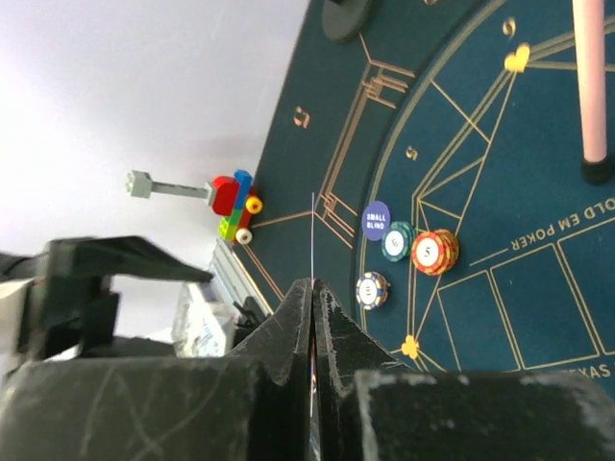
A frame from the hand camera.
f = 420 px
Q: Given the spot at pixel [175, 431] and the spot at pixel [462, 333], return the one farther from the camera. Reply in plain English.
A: The more distant is the spot at pixel [462, 333].
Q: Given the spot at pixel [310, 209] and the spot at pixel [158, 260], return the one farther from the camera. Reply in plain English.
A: The more distant is the spot at pixel [310, 209].
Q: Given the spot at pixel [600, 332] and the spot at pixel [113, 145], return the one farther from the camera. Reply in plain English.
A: The more distant is the spot at pixel [113, 145].
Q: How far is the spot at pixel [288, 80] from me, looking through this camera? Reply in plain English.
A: I'd estimate 713 millimeters.
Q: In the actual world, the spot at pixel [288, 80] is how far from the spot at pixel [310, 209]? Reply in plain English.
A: My estimate is 244 millimeters.
